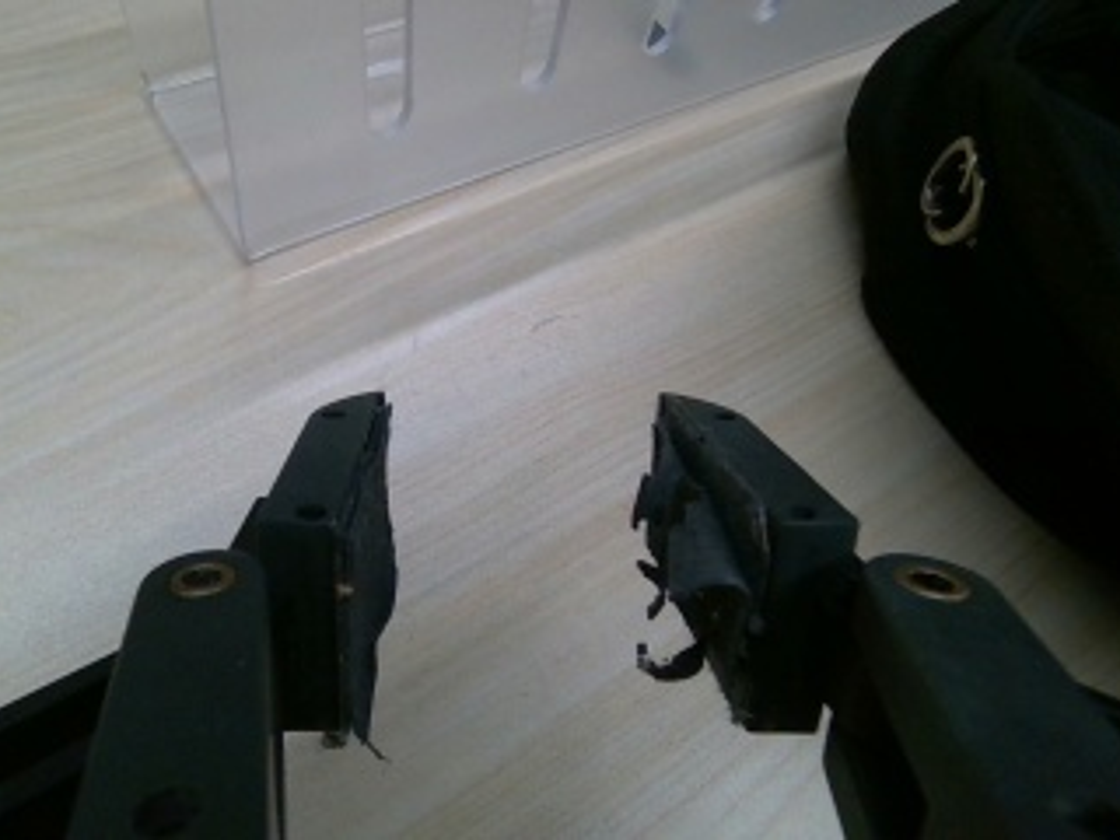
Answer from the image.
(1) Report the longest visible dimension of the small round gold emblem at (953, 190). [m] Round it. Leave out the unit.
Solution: 0.02
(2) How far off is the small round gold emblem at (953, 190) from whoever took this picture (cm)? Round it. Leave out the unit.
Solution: 16
